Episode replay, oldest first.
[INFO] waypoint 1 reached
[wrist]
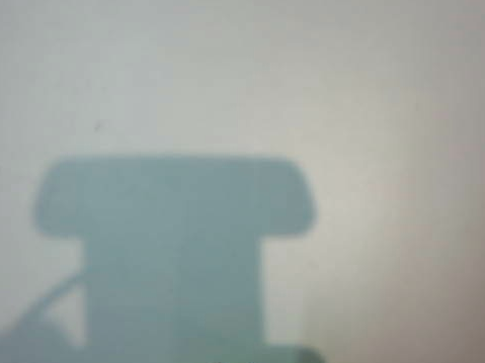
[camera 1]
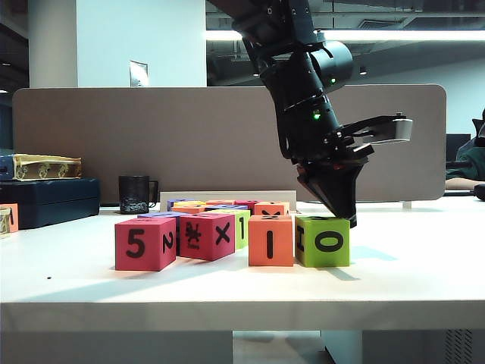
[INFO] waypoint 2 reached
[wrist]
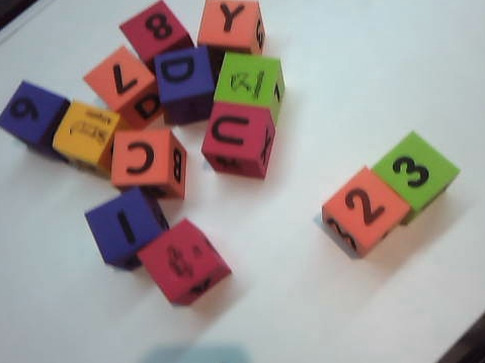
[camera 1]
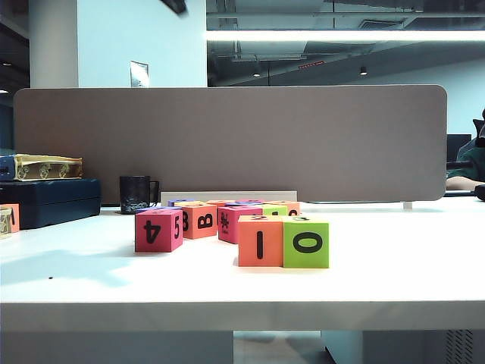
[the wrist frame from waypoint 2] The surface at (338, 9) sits 477mm from the camera.
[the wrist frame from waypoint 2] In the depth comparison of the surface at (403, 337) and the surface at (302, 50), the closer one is the surface at (403, 337).
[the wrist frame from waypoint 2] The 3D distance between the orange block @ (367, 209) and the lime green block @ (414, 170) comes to 50mm.
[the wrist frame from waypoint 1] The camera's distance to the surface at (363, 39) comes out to 136mm.
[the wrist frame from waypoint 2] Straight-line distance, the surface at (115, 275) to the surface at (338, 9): 344mm.
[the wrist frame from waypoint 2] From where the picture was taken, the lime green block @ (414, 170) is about 359mm away.
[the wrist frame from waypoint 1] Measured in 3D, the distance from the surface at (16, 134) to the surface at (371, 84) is 107mm.
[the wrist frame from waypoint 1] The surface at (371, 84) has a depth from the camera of 136mm.
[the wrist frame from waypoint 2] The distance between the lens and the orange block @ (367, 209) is 355mm.
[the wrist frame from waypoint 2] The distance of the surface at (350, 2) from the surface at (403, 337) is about 333mm.
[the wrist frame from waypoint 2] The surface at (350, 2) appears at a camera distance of 477mm.
